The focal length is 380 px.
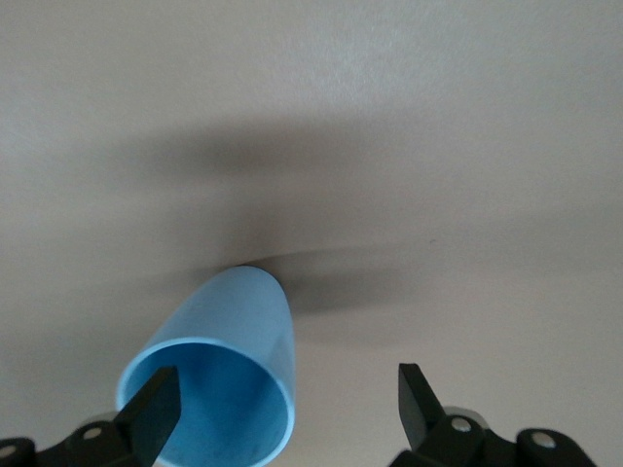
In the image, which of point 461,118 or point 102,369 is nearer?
point 461,118

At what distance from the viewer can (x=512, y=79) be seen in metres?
0.23

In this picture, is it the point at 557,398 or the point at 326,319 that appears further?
the point at 557,398

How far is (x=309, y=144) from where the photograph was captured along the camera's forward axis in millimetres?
237

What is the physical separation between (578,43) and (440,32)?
0.08 meters

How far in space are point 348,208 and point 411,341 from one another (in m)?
0.11

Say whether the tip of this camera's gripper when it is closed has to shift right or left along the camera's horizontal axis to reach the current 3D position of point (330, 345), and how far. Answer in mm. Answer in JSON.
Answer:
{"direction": "right", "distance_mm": 23}

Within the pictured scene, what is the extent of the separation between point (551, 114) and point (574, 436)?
10.31 inches

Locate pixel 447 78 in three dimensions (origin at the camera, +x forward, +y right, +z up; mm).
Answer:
(225, 80, 94)

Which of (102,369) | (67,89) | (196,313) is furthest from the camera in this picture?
(102,369)

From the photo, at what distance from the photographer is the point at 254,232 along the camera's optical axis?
0.838 feet

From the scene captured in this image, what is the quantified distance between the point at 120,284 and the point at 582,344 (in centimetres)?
34.5

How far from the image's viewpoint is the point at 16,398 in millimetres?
298

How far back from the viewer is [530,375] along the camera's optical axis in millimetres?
290

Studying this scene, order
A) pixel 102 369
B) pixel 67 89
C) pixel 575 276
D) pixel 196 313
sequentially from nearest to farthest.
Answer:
pixel 196 313 → pixel 67 89 → pixel 575 276 → pixel 102 369

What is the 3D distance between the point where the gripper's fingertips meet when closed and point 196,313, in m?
0.05

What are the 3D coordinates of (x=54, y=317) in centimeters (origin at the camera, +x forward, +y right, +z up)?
(27.6, -19.2, -6.1)

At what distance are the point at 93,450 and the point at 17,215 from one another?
0.22 metres

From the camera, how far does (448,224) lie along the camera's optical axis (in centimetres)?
25.3

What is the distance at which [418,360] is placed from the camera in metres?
0.29

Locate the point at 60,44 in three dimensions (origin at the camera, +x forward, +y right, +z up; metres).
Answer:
(0.220, -0.149, 0.113)

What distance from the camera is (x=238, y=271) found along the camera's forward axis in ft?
0.81

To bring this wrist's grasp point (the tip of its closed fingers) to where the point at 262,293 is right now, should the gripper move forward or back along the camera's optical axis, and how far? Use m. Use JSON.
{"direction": "forward", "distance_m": 0.055}

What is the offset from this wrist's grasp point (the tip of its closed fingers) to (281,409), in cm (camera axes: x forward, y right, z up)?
(2.3, -0.5, -2.7)

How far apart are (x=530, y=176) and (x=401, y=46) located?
11.7 centimetres

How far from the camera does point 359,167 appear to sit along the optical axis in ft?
0.79
